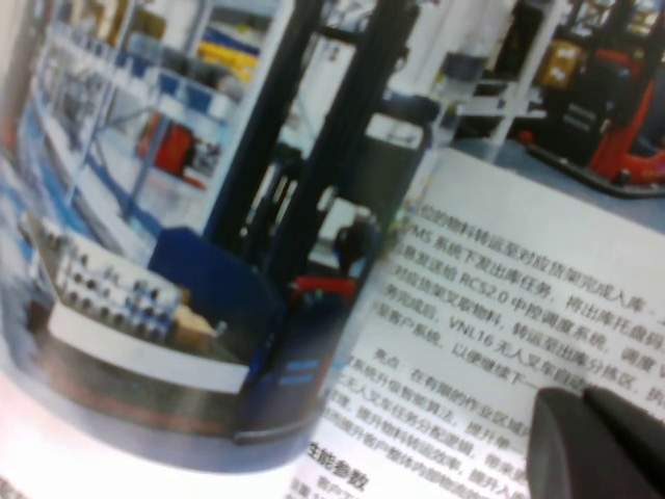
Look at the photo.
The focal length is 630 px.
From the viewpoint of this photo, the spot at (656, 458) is 4 inches away.
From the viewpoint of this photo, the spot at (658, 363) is 5 inches away.
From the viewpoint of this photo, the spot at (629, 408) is 4 inches away.
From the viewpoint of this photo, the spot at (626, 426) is 4 inches away.
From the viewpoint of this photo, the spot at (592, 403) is 4 inches away.
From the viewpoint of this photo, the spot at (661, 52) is 5 inches away.
